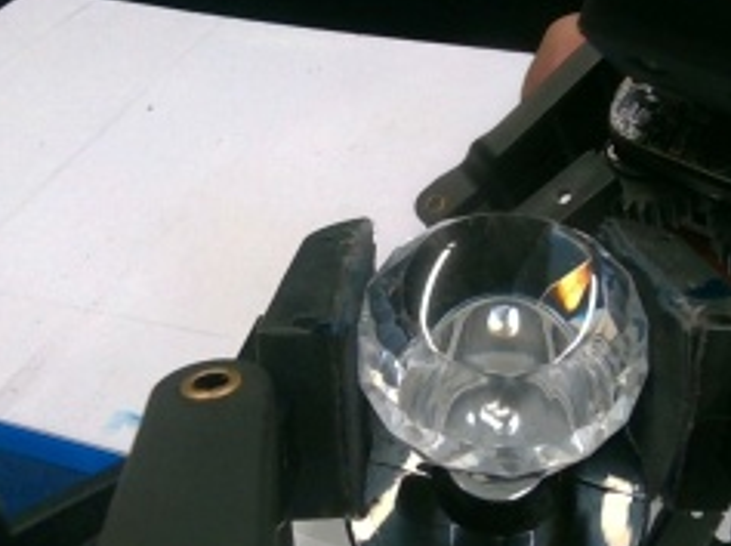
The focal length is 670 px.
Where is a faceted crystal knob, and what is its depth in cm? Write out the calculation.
Location: (504, 325)
Edge pixels: (403, 248), (600, 444)
Span in pixels = √((600 - 403)² + (444 - 248)²) = 278 px
True span ≈ 3.7 cm
Distance from the camera = focal length × true span / span in pixels = 670 × 3.7 / 278 = 8.9 cm
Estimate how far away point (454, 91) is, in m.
0.412
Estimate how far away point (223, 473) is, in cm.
6.3
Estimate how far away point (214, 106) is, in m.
0.391
